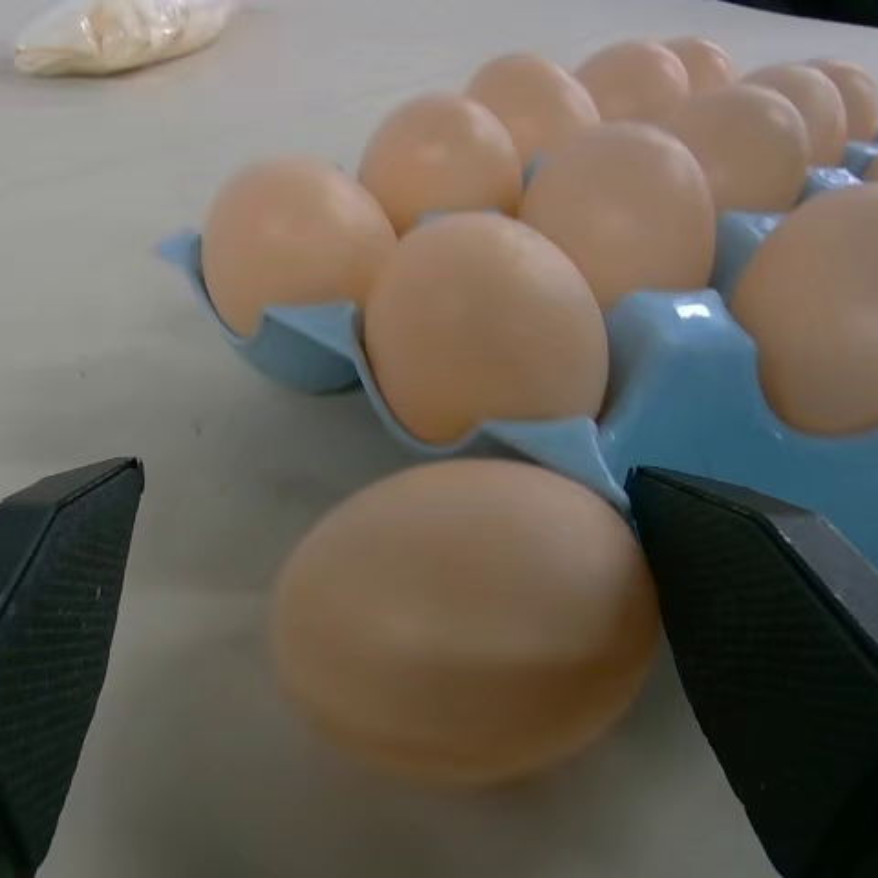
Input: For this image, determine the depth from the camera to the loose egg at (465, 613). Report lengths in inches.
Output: 3.2
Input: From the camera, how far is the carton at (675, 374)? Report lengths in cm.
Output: 12.0
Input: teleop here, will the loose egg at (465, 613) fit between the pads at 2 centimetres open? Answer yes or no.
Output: no
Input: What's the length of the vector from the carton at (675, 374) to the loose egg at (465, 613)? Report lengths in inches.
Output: 2.6
